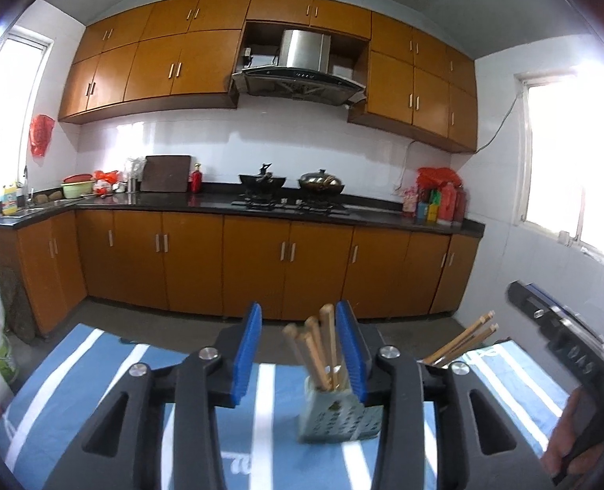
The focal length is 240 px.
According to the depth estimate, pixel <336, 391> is 0.2 metres from the camera.
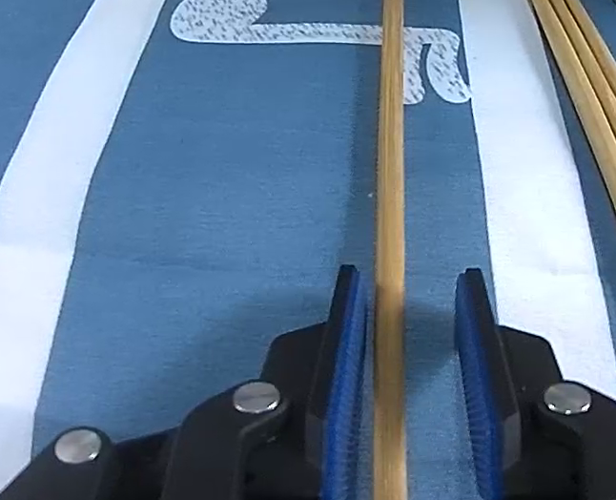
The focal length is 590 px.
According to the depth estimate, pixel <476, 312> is 0.1 metres from the camera.
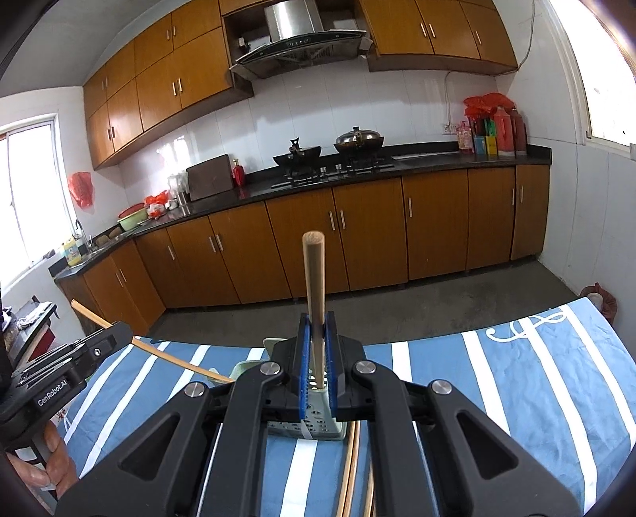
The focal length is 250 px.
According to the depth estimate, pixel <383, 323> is 1.3 metres from the camera.
